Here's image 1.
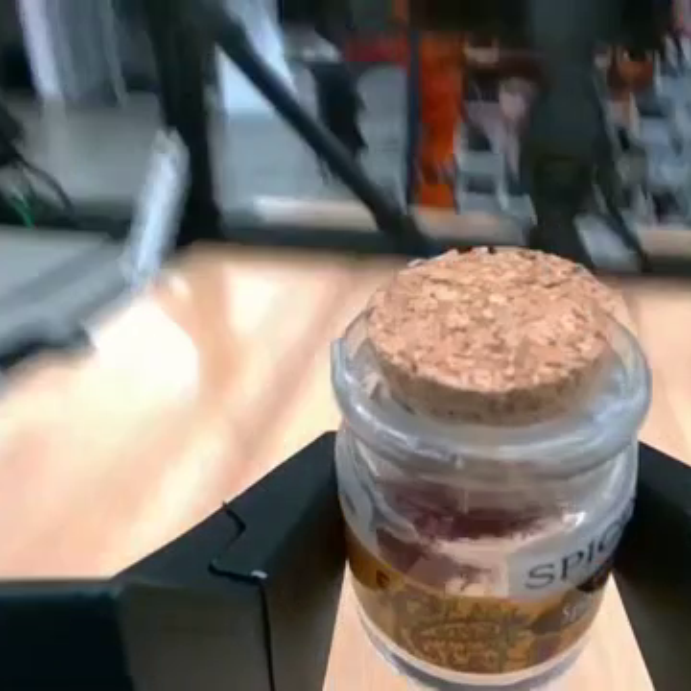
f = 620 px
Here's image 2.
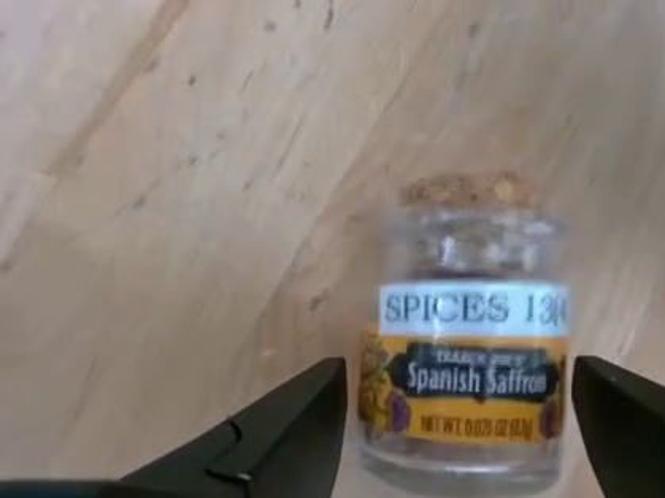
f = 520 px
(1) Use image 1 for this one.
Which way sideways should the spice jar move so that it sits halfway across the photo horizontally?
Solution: Left.
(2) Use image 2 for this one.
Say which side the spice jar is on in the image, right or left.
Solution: Right.
